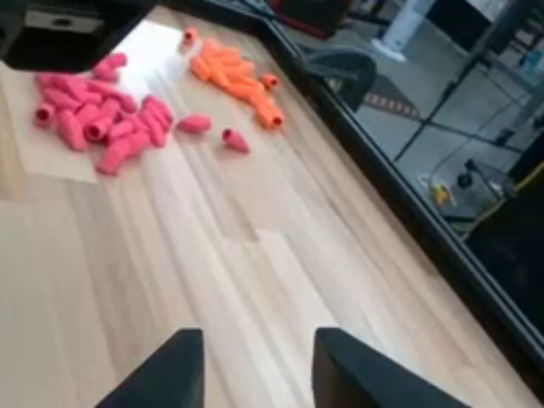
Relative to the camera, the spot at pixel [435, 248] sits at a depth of 49.1 cm.
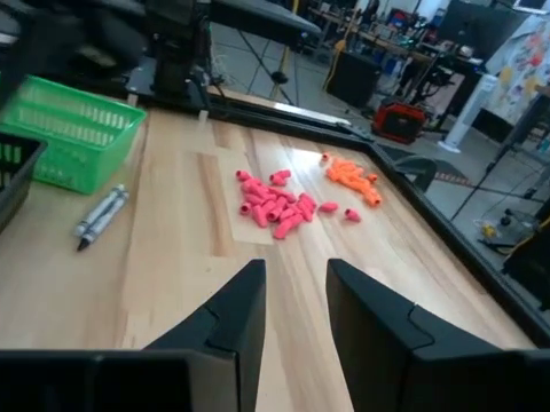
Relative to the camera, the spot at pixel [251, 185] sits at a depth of 42.7 cm.
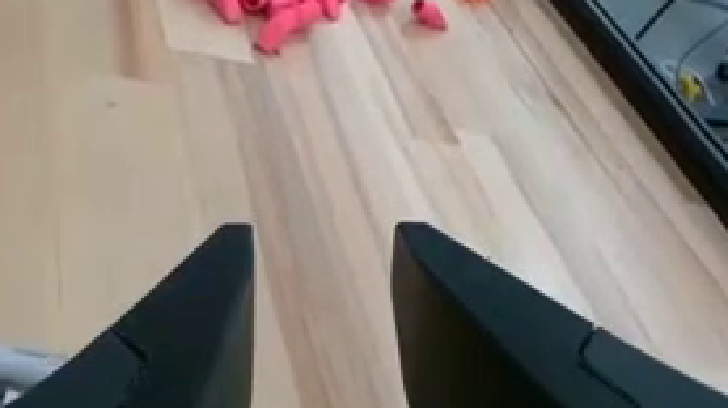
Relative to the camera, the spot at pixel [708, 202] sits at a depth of 47.0 cm.
